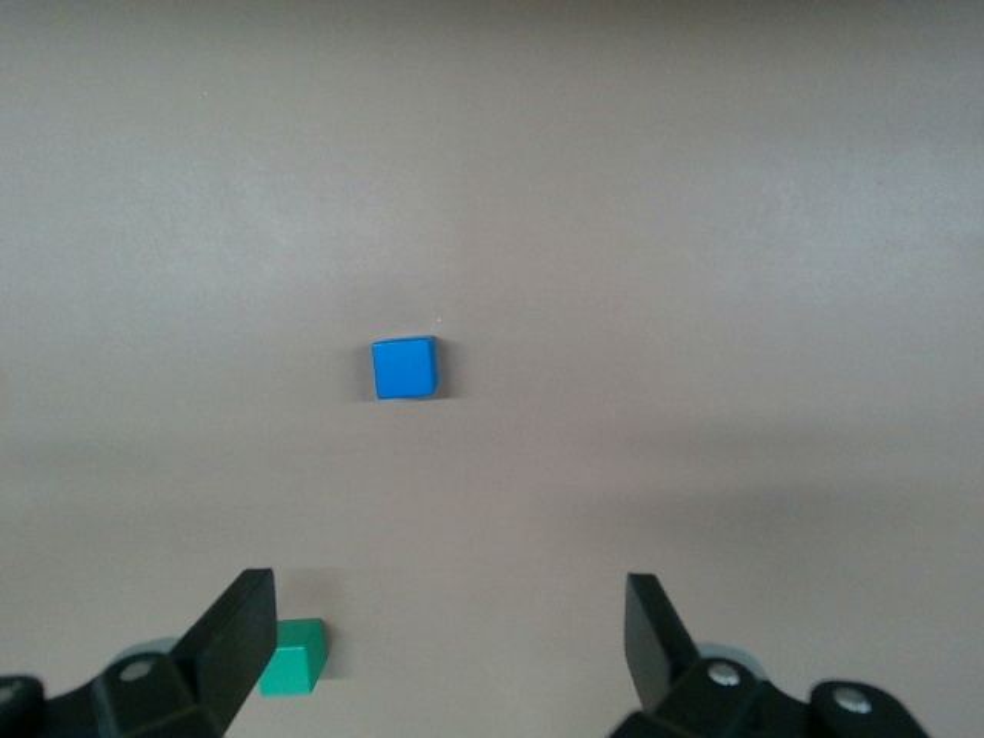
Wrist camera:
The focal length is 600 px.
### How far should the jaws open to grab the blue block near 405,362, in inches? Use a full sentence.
The physical width of the blue block near 405,362 comes out to 2.1 inches.

